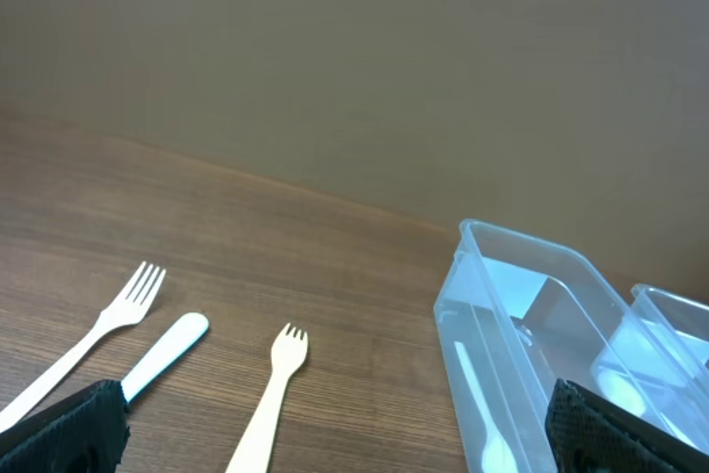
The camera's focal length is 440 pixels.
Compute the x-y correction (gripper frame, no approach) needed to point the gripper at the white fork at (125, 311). Move the gripper 159 millimeters left and 117 millimeters down.
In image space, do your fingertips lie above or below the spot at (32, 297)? In the photo, the fingertips are below the spot at (32, 297).
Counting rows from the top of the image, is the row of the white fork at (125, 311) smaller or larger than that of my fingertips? The row number is smaller for the white fork at (125, 311).
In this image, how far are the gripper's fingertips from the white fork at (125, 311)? About 283 millimeters from the white fork at (125, 311).
